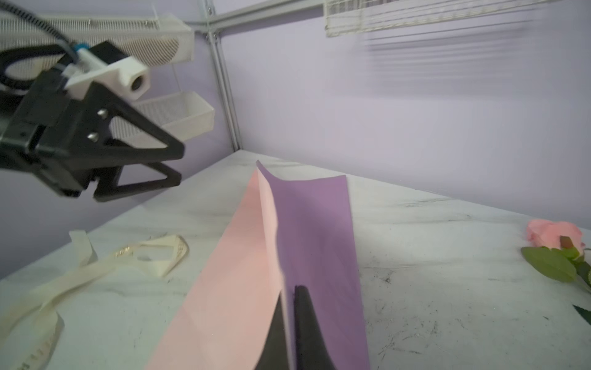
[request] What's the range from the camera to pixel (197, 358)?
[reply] Around 257 mm.
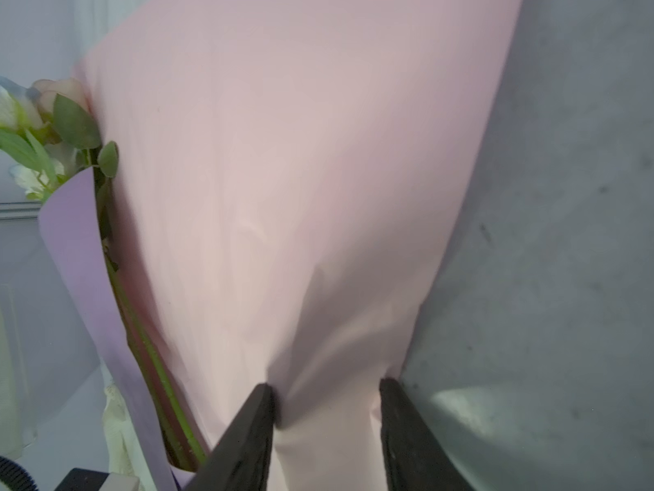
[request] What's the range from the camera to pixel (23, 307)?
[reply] Around 616 mm.
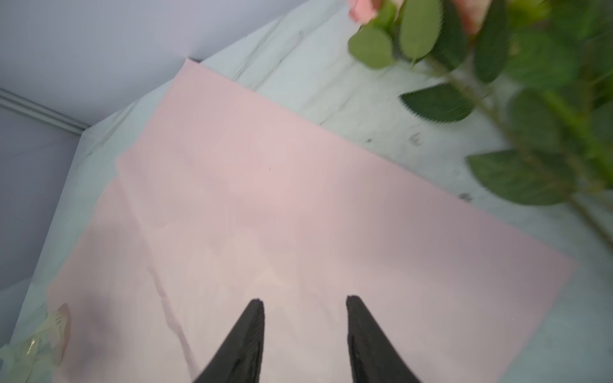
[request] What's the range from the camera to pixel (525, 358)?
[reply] Around 119 mm.
